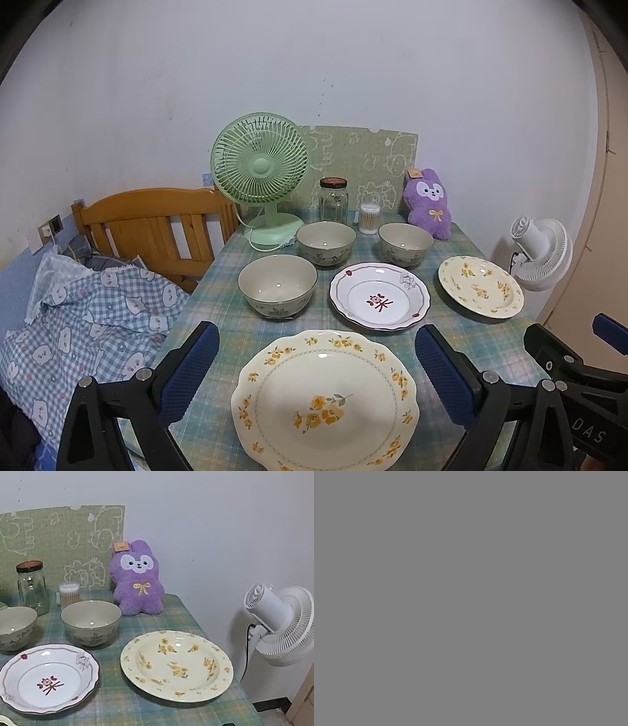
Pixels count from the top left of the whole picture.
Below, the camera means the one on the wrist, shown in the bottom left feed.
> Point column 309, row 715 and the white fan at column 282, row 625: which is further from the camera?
point column 309, row 715
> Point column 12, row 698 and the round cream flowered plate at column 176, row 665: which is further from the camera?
the round cream flowered plate at column 176, row 665
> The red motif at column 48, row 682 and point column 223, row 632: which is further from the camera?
point column 223, row 632
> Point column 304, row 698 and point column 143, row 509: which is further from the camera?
point column 304, row 698
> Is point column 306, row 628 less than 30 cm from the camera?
nope
